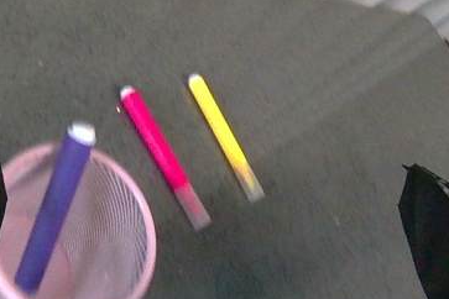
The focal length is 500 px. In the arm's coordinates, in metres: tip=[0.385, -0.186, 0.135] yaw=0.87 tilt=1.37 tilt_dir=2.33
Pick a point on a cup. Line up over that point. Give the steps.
Cup: at (68, 272)
Where the gripper would land: below the image
Offset right in the image ≈ 0.056 m
Offset up in the image ≈ 0.086 m
Image right, in the arm's axes = (cos(yaw), sin(yaw)) = (cos(0.87), sin(0.87)) = (0.645, 0.764)
Image up, in the arm's axes = (-sin(yaw), cos(yaw)) = (-0.764, 0.645)
Move = offset right * image right + offset up * image up = 0.056 * (0.645, 0.764) + 0.086 * (-0.764, 0.645) = (-0.030, 0.098) m
Goal = tip + move = (0.385, -0.186) + (-0.030, 0.098) = (0.355, -0.088) m
Length of the move = sqrt((-0.030)^2 + 0.098^2) = 0.102 m
Lined up before moving (within 0.02 m)? 0.102 >= 0.02, so no
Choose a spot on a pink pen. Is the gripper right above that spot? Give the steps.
Pink pen: at (161, 152)
Where the gripper would land: below the image
Offset right in the image ≈ 0.120 m
Offset up in the image ≈ 0.206 m
Image right, in the arm's axes = (cos(yaw), sin(yaw)) = (cos(0.87), sin(0.87)) = (0.645, 0.764)
Image up, in the arm's axes = (-sin(yaw), cos(yaw)) = (-0.764, 0.645)
Move = offset right * image right + offset up * image up = 0.120 * (0.645, 0.764) + 0.206 * (-0.764, 0.645) = (-0.080, 0.225) m
Goal = tip + move = (0.385, -0.186) + (-0.080, 0.225) = (0.305, 0.039) m
Length of the move = sqrt((-0.080)^2 + 0.225^2) = 0.239 m
Lined up (within 0.02 m)? 0.239 >= 0.02, so no
